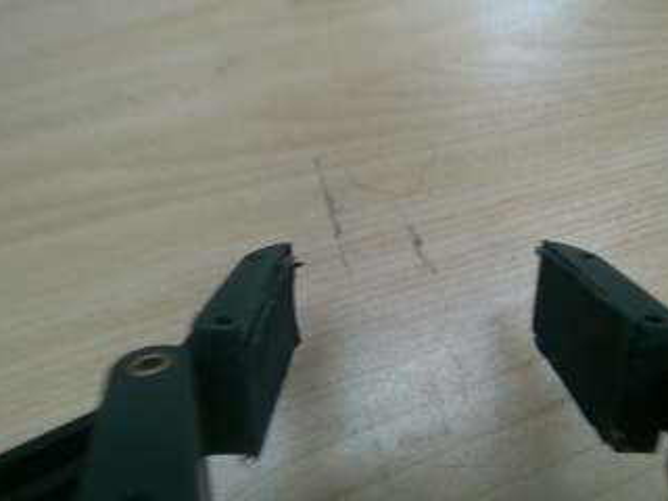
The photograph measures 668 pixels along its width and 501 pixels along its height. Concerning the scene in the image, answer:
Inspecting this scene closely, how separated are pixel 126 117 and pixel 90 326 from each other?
0.078m

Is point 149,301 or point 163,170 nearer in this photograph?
point 149,301

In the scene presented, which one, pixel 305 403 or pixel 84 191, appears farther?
pixel 84 191

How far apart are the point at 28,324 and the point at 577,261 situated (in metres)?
0.146

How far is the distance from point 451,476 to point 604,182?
0.095 m

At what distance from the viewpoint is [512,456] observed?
10.4 centimetres

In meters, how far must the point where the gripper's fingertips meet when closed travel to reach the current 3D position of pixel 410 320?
0.017

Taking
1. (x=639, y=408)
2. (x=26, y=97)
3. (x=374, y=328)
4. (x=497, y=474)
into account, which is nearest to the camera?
(x=639, y=408)

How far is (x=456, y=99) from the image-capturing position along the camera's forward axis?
0.495ft

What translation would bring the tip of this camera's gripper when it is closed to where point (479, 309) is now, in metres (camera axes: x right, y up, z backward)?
(0.021, -0.009, -0.010)

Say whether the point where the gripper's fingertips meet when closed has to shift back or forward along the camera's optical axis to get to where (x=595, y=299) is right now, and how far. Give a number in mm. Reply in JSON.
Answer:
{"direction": "back", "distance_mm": 41}

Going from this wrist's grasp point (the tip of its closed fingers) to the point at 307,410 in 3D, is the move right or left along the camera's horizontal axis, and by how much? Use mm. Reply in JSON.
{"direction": "left", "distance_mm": 25}

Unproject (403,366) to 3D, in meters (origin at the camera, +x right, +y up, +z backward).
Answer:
(0.019, -0.031, -0.119)

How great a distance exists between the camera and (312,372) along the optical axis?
0.393 ft

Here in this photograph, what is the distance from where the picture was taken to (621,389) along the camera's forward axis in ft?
0.219

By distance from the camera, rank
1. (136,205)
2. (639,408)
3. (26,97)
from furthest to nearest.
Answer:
1. (26,97)
2. (136,205)
3. (639,408)

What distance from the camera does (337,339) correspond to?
124mm

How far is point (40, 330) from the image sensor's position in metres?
0.136

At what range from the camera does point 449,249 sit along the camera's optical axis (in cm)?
13.0

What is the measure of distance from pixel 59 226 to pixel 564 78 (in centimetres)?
17.4

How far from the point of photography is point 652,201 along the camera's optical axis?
12.6 cm

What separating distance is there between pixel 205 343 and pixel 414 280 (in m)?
0.073

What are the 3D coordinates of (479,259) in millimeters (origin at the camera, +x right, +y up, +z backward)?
(42, -3, -127)

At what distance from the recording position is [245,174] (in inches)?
6.02

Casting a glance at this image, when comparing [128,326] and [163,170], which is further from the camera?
[163,170]

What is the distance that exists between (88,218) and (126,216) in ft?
0.041

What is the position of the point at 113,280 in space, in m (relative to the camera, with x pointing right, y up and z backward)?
(-0.066, -0.009, -0.142)
